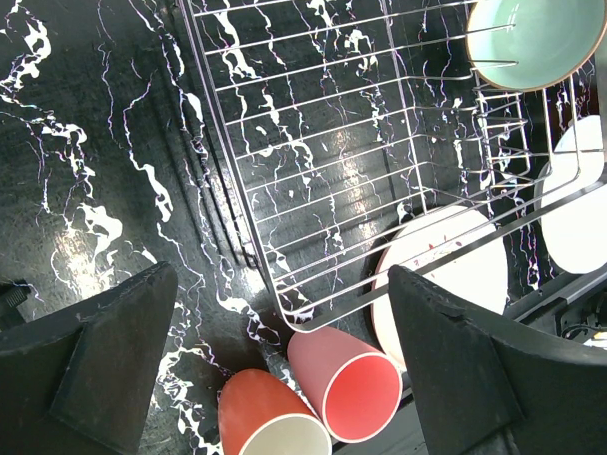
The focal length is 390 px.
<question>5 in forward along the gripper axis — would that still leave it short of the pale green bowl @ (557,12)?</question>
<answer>yes</answer>
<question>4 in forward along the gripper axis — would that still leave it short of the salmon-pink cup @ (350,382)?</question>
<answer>no</answer>
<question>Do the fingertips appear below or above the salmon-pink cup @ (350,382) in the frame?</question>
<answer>above</answer>
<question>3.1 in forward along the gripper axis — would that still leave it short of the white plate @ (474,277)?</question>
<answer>yes</answer>
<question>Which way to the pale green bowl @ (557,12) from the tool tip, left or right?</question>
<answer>right</answer>
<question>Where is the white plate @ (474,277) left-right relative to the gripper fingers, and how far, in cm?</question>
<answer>23.6 cm right</answer>
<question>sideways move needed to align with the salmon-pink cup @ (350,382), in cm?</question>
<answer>6.1 cm right</answer>
